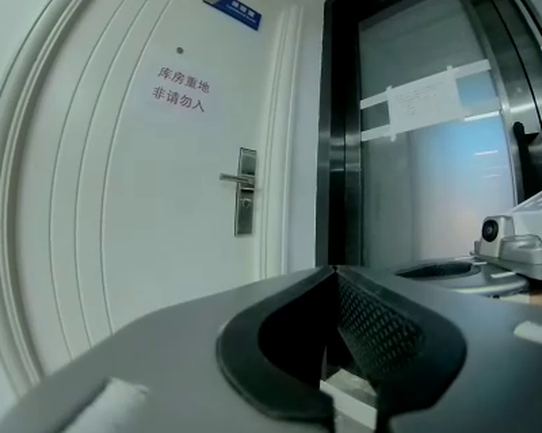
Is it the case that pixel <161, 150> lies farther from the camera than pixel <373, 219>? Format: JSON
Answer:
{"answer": false}
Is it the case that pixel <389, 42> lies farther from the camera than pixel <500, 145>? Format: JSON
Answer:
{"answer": true}
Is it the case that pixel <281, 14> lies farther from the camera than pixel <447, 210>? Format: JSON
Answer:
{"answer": true}
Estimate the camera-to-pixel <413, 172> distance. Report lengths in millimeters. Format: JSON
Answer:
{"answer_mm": 657}
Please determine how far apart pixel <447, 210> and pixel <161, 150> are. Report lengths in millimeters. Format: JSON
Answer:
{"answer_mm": 996}
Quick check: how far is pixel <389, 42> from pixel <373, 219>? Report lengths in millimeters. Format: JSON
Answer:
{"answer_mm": 925}
